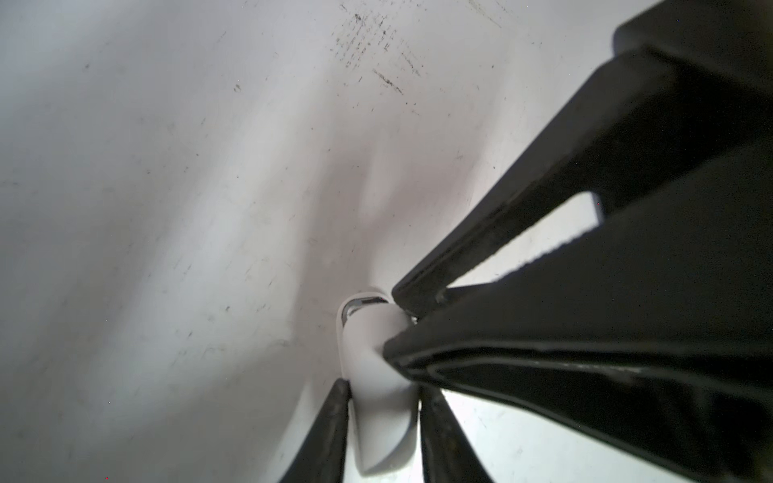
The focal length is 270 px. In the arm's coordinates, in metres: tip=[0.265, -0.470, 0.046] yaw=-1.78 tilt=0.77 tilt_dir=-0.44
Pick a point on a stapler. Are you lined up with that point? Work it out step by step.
Stapler: pixel (373, 397)
Where the gripper would land if it went straight down: (382, 392)
Gap right in the image ≈ -0.005 m
Gap up in the image ≈ 0.001 m
Image right, in the arm's axes = (cos(yaw), sin(yaw)) = (cos(-1.78), sin(-1.78)) = (-0.208, -0.978)
Image up, in the arm's axes = (-sin(yaw), cos(yaw)) = (0.978, -0.208)
Move = gap right × image right + gap up × image up = -0.005 × (-0.208, -0.978) + 0.001 × (0.978, -0.208) = (0.002, 0.005) m
Target = tip + move = (0.265, -0.470) + (0.002, 0.005) = (0.267, -0.465) m
Distance to move = √(0.002² + 0.005²) = 0.005 m
Lined up (within 0.02 m)? 0.005 < 0.02, so yes
